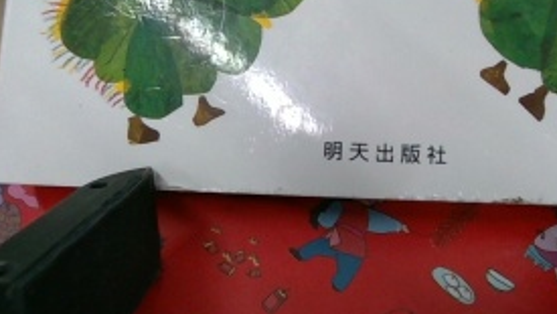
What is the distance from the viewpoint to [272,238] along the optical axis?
99 millimetres

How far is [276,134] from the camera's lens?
82 mm

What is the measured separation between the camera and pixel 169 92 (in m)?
0.085

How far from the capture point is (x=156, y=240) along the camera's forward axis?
8.4cm

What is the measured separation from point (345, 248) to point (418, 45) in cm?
4.6

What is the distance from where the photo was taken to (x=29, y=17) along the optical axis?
0.291 ft

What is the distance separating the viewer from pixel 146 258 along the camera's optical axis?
81mm

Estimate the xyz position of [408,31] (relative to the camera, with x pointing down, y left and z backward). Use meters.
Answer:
(-0.024, -0.025, -0.081)

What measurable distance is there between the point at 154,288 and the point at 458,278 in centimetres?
6.5

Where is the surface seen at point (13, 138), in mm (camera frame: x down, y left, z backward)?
(-3, 49, -88)

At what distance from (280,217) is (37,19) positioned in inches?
2.46

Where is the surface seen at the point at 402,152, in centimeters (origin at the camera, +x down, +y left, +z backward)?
(-0.1, -2.3, -8.0)

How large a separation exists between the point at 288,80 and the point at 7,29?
5.5 cm

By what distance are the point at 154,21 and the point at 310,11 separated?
0.030 meters

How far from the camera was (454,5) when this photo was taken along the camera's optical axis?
8.0cm

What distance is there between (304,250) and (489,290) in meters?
0.040

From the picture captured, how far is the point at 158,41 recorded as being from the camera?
86 millimetres

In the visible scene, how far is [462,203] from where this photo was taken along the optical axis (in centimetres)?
9.8
